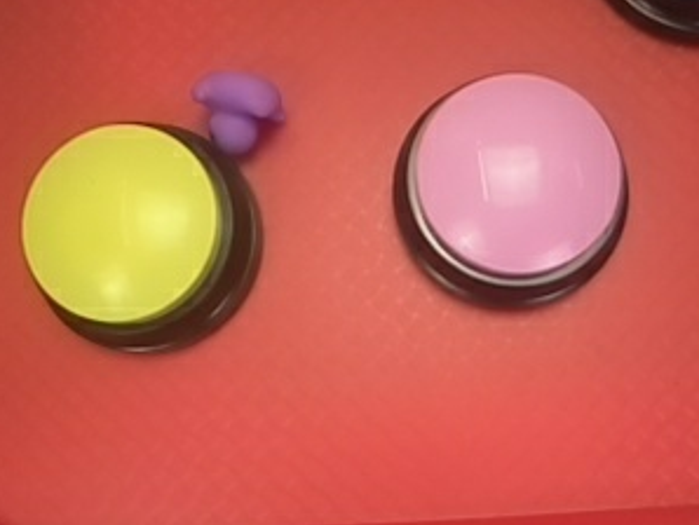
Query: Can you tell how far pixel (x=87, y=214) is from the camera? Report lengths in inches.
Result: ~10.9 inches
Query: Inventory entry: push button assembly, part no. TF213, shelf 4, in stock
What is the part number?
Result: TF213
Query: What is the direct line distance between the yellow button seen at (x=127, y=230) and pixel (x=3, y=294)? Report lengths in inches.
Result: ~2.9 inches
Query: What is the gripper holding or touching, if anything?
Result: Nothing that can be seen
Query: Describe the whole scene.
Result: Two round, domed buttons with black bases sit on a red surface, a yellow-green one on the left and a pink one on the right. A small purple object lies beside the yellow-green button. Part of another dark, rounded object shows in the top right corner.
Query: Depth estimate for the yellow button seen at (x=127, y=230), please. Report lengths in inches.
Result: ~10.8 inches
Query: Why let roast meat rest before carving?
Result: Resting helps the meat keep its juices when it is cut.
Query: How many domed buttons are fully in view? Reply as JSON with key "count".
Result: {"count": 2}
